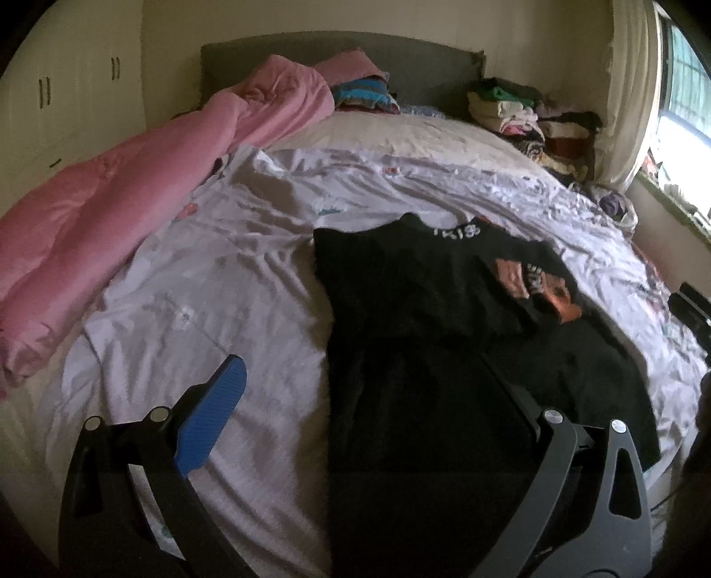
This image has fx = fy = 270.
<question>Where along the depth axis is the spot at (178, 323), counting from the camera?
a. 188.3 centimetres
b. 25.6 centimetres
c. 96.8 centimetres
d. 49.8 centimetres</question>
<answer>b</answer>
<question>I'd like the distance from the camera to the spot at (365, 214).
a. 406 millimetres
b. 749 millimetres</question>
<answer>a</answer>
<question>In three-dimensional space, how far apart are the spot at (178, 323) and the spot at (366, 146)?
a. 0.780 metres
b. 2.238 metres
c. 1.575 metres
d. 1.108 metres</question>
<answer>a</answer>
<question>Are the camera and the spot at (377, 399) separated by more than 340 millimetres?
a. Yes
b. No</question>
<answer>b</answer>
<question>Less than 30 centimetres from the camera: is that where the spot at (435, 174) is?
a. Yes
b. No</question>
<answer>b</answer>
